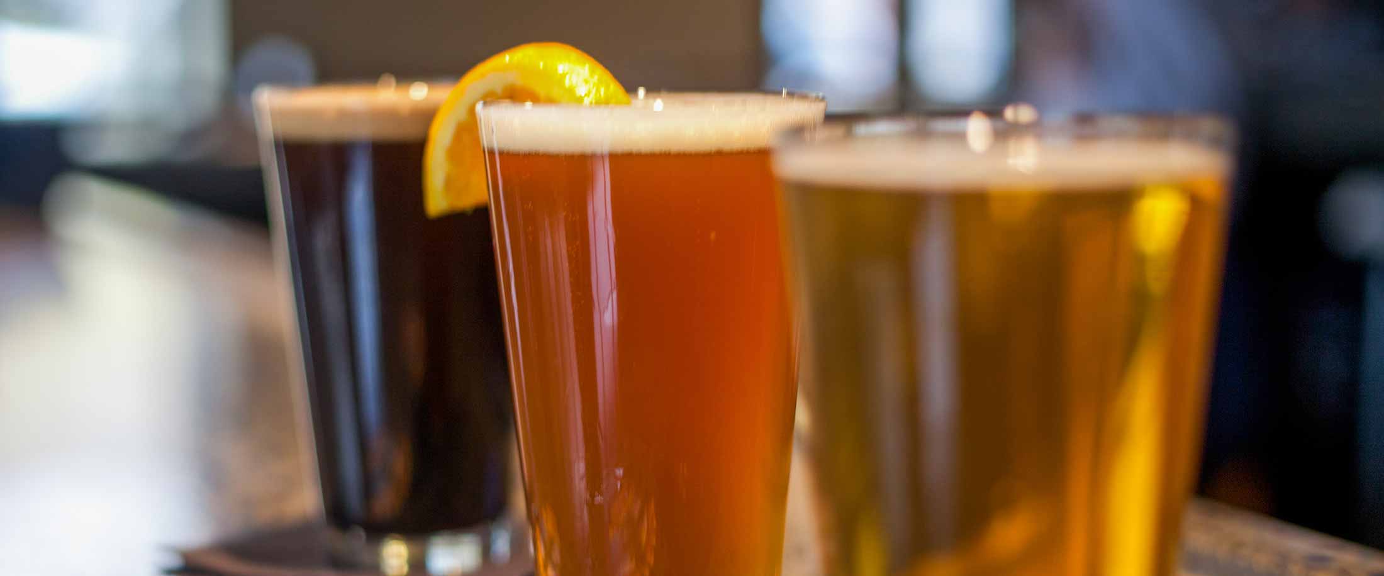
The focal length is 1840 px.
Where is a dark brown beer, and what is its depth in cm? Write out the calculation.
Pixel: (392, 316)
Edge pixels: (338, 87), (438, 528)
Span in the image = √((438 − 338)² + (528 − 87)²) = 452 px
True span ≈ 13.0 cm
Distance from the camera = focal length × true span ÷ span in the image = 1840 × 13.0 ÷ 452 = 52.9 cm
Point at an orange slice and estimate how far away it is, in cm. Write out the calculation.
Pixel: (502, 83)
Edge pixels: (424, 179), (580, 50)
Span in the image = √((580 − 424)² + (179 − 50)²) = 202 px
True span ≈ 5.0 cm
Distance from the camera = focal length × true span ÷ span in the image = 1840 × 5.0 ÷ 202 = 45.5 cm
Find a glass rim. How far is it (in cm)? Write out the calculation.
Pixel: (1020, 126)
Edge pixels: (771, 143), (1232, 126)
Span in the image = √((1232 − 771)² + (143 − 126)²) = 461 px
True span ≈ 8.4 cm
Distance from the camera = focal length × true span ÷ span in the image = 1840 × 8.4 ÷ 461 = 33.5 cm
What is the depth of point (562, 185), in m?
0.418
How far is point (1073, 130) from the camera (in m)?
0.331
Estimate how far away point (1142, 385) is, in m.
0.333
